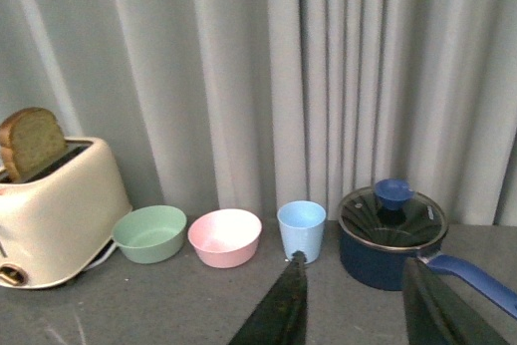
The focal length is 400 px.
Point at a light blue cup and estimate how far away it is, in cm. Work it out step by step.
Pixel: (302, 217)
Opposite edges: (280, 227), (322, 234)
Apparent size = √((322 - 280)² + (234 - 227)²) = 43 px
True size ≈ 6.6 cm
Distance from the camera = focal length · true size / apparent size = 400 · 6.6 / 43 = 61.4 cm
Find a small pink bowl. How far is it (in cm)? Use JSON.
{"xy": [225, 235], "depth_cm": 68.7}
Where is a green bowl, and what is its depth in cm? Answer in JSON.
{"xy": [149, 234], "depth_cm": 69.3}
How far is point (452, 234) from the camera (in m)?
0.707
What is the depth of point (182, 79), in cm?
64.6
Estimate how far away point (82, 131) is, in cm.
66.9
